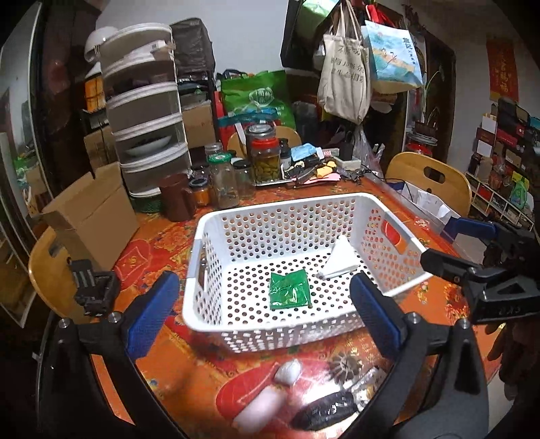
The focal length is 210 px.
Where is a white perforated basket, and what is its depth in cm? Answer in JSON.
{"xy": [209, 306], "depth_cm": 24.5}
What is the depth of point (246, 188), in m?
0.601
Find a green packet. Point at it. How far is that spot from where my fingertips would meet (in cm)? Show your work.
Where the fingertips would meet: pixel (264, 267), depth: about 13.1 cm
Green packet: pixel (289, 291), depth: about 31.3 cm
Forward = object depth - fingertip depth = 31.3 - 13.1 = 18.2 cm
Right of the fingertips: about 4.0 cm
Down from the fingertips: about 8.9 cm
Distance = sqrt(forward^2 + right^2 + down^2) = sqrt(18.2^2 + 4.0^2 + 8.9^2) = 20.7 cm
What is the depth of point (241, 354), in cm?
24.7
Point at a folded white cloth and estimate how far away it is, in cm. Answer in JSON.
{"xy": [339, 262], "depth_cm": 33.8}
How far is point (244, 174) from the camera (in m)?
0.578
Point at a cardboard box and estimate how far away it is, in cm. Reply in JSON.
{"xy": [91, 216], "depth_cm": 33.3}
